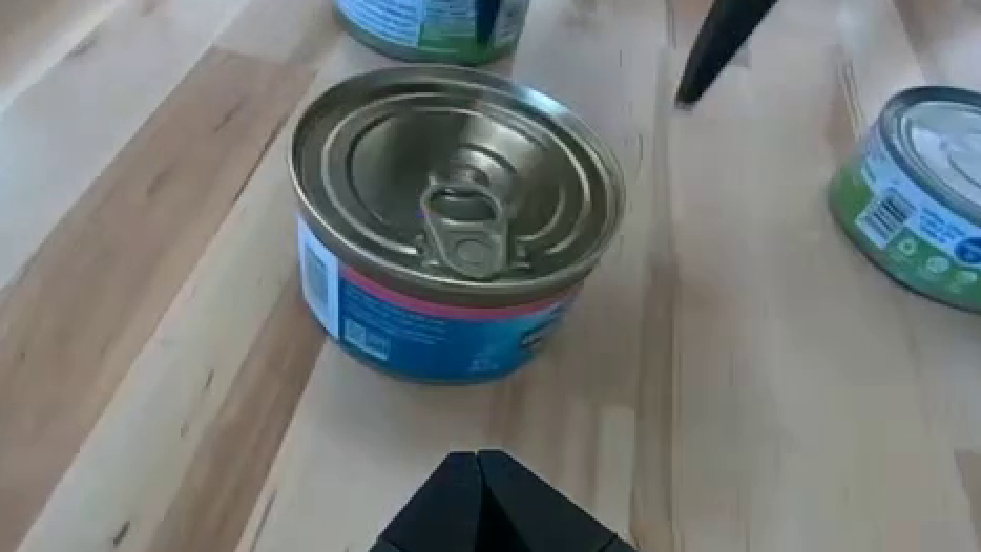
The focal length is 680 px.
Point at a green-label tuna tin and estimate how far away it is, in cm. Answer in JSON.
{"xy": [958, 189], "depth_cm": 21.6}
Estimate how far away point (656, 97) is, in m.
0.283
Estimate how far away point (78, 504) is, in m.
0.153
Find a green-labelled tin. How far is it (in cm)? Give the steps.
Position in the image: (408, 17)
Opposite edges: (345, 24), (522, 24)
Size in pixels = 522 - 345 = 177 px
Real size ≈ 7.2 cm
Depth = focal length · real size / size in pixels = 680 · 7.2 / 177 = 27.7 cm
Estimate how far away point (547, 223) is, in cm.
16.3
